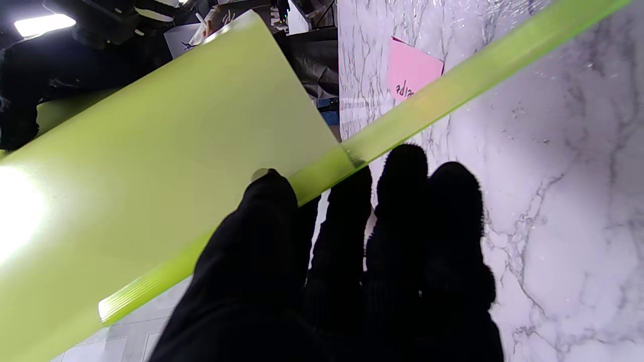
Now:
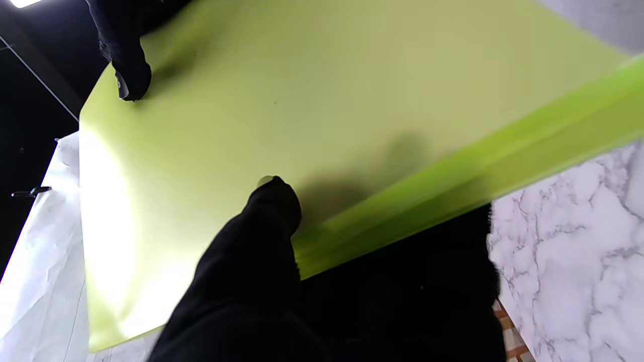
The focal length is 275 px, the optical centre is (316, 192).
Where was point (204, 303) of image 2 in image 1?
on the gripper
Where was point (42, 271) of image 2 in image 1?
out of view
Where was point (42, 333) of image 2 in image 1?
out of view
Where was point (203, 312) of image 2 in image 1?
on the gripper
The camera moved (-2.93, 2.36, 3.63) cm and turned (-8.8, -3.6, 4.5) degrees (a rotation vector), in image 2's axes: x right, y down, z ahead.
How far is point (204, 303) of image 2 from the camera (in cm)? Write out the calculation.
Match in image 1: it moves with the camera, so can't triangulate
Depth by eye ≈ 6.6 cm
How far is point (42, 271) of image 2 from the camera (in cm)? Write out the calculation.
Match in image 1: out of view, so can't triangulate
Depth by eye ≈ 66.4 cm
